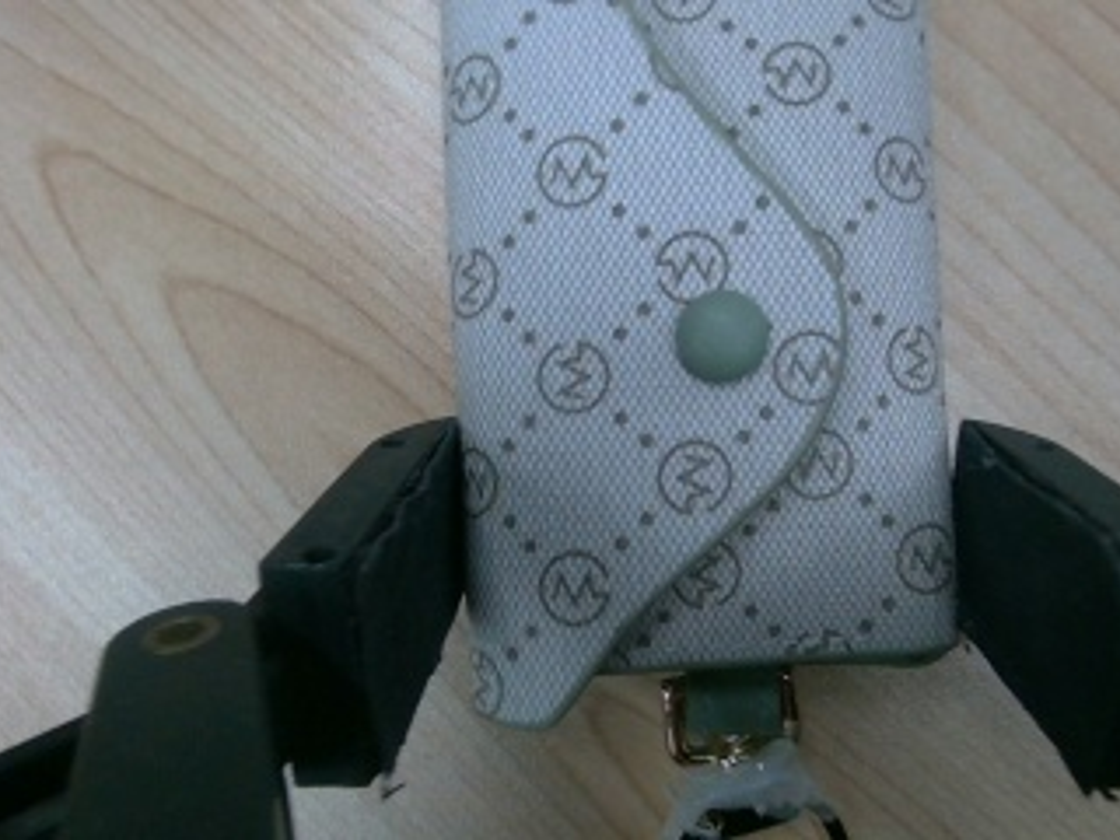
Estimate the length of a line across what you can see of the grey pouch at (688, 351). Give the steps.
True size: about 5.2 cm
Endpoints: (459, 364), (934, 339)
Size in the image = sqrt((934 - 459)^2 + (364 - 339)^2) = 476 px
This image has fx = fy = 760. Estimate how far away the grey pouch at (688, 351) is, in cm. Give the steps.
Depth = focal length * true size / size in the image = 760 * 5.2 / 476 = 8.3 cm
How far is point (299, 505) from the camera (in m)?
0.114
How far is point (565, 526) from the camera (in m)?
0.080
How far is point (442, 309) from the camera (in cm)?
11.4
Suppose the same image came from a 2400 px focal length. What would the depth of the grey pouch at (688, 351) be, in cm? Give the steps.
Depth = focal length * true size / size in the image = 2400 * 5.2 / 476 = 26.2 cm
